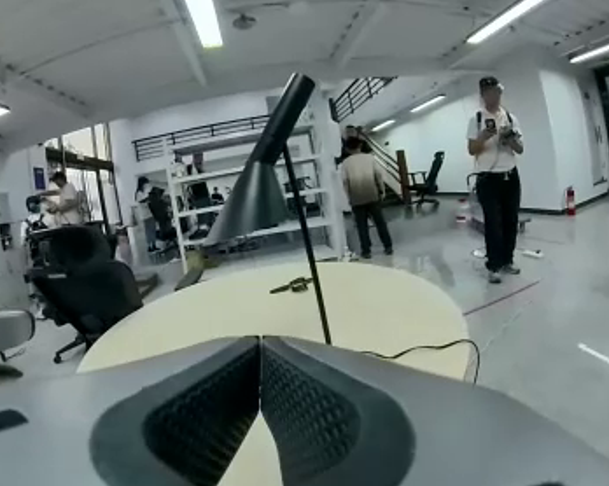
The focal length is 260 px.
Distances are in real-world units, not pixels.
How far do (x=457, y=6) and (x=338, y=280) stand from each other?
3.713 m

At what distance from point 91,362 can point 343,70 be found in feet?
14.633

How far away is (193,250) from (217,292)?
2528 mm

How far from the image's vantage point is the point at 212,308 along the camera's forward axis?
87.3cm

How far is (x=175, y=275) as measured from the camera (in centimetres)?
368.5

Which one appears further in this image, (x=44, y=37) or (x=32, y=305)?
(x=32, y=305)

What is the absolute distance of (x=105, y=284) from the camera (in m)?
0.795

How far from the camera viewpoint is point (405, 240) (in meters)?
4.011

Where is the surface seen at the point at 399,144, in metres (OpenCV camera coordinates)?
(2.414, -2.373, 6.239)

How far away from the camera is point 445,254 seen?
3.246 m

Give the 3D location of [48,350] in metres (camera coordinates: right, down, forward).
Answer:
(-2.461, 1.183, 1.864)

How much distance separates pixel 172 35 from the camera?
2.081 m

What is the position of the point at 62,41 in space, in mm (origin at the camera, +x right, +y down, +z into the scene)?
(-2283, -1910, 1458)

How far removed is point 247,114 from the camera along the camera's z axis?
5.553 meters

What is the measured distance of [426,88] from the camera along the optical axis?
4.856 m

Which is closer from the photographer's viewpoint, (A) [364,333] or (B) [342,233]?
(A) [364,333]

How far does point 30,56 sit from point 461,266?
16.815ft

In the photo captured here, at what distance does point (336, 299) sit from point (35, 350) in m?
3.089

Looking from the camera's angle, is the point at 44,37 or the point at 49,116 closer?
the point at 44,37

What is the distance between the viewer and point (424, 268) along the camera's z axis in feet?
9.843

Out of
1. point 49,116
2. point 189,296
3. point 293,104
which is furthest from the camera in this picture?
point 49,116

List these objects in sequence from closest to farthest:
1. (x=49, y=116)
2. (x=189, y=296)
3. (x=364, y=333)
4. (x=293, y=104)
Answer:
1. (x=293, y=104)
2. (x=364, y=333)
3. (x=189, y=296)
4. (x=49, y=116)

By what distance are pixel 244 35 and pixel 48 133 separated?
3.611 meters
